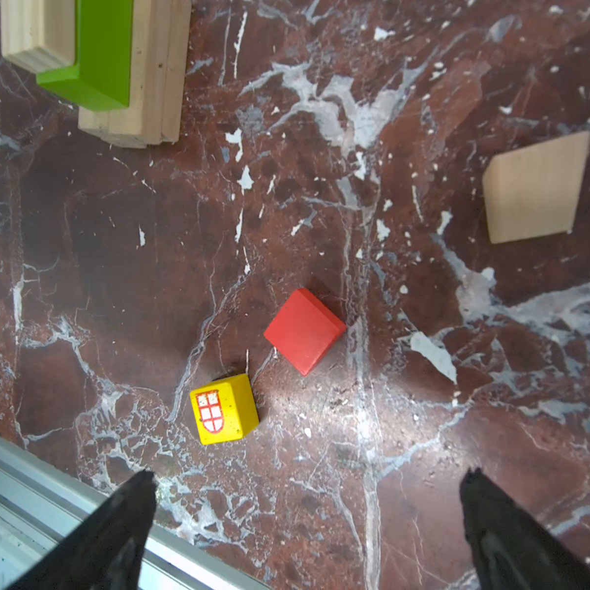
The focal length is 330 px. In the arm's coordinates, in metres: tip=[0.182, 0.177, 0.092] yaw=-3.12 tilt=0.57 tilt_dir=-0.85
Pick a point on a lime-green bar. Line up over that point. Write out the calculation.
Lime-green bar: at (101, 55)
Where the gripper would land: (362, 394)
Offset right in the picture ≈ -0.119 m
Offset up in the picture ≈ 0.159 m
Picture right, in the arm's axes = (cos(yaw), sin(yaw)) = (cos(-3.12), sin(-3.12)) = (-1.000, -0.022)
Picture up, in the arm's axes = (-sin(yaw), cos(yaw)) = (0.022, -1.000)
Move = offset right * picture right + offset up * picture up = -0.119 * (-1.000, -0.022) + 0.159 * (0.022, -1.000) = (0.122, -0.156) m
Target = tip + move = (0.182, 0.177) + (0.122, -0.156) = (0.304, 0.021) m
Length of the move = sqrt(0.122^2 + (-0.156)^2) = 0.198 m
Lined up before moving (within 0.02 m)? 0.198 >= 0.02, so no
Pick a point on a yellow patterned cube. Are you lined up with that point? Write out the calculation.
Yellow patterned cube: at (223, 408)
Where the gripper would land: (362, 394)
Offset right in the picture ≈ -0.071 m
Offset up in the picture ≈ -0.009 m
Picture right, in the arm's axes = (cos(yaw), sin(yaw)) = (cos(-3.12), sin(-3.12)) = (-1.000, -0.022)
Picture up, in the arm's axes = (-sin(yaw), cos(yaw)) = (0.022, -1.000)
Move = offset right * picture right + offset up * picture up = -0.071 * (-1.000, -0.022) + (-0.009) * (0.022, -1.000) = (0.071, 0.011) m
Target = tip + move = (0.182, 0.177) + (0.071, 0.011) = (0.253, 0.188) m
Length of the move = sqrt(0.071^2 + 0.011^2) = 0.072 m
Lined up (within 0.02 m)? 0.072 >= 0.02, so no
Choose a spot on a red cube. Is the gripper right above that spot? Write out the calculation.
Red cube: at (305, 330)
Where the gripper would land: (362, 394)
Offset right in the picture ≈ -0.026 m
Offset up in the picture ≈ 0.032 m
Picture right, in the arm's axes = (cos(yaw), sin(yaw)) = (cos(-3.12), sin(-3.12)) = (-1.000, -0.022)
Picture up, in the arm's axes = (-sin(yaw), cos(yaw)) = (0.022, -1.000)
Move = offset right * picture right + offset up * picture up = -0.026 * (-1.000, -0.022) + 0.032 * (0.022, -1.000) = (0.027, -0.031) m
Target = tip + move = (0.182, 0.177) + (0.027, -0.031) = (0.209, 0.146) m
Length of the move = sqrt(0.027^2 + (-0.031)^2) = 0.041 m
Lined up (within 0.02 m)? 0.041 >= 0.02, so no
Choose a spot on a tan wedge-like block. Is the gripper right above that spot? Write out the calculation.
Tan wedge-like block: at (534, 186)
Where the gripper would land: (362, 394)
Offset right in the picture ≈ 0.069 m
Offset up in the picture ≈ 0.089 m
Picture right, in the arm's axes = (cos(yaw), sin(yaw)) = (cos(-3.12), sin(-3.12)) = (-1.000, -0.022)
Picture up, in the arm's axes = (-sin(yaw), cos(yaw)) = (0.022, -1.000)
Move = offset right * picture right + offset up * picture up = 0.069 * (-1.000, -0.022) + 0.089 * (0.022, -1.000) = (-0.067, -0.091) m
Target = tip + move = (0.182, 0.177) + (-0.067, -0.091) = (0.115, 0.086) m
Length of the move = sqrt((-0.067)^2 + (-0.091)^2) = 0.113 m
Lined up (within 0.02 m)? 0.113 >= 0.02, so no
